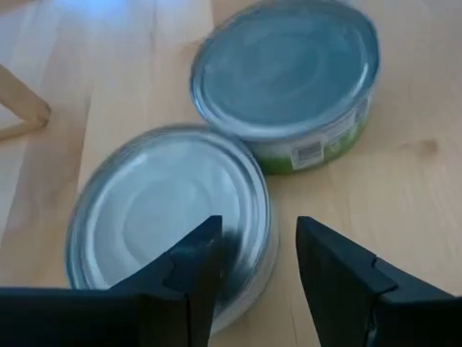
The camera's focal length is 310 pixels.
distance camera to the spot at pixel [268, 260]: 117mm
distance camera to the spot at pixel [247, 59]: 146mm
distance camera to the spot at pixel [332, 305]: 73mm
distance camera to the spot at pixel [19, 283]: 164mm
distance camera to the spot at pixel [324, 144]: 130mm
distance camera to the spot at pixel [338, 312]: 70mm
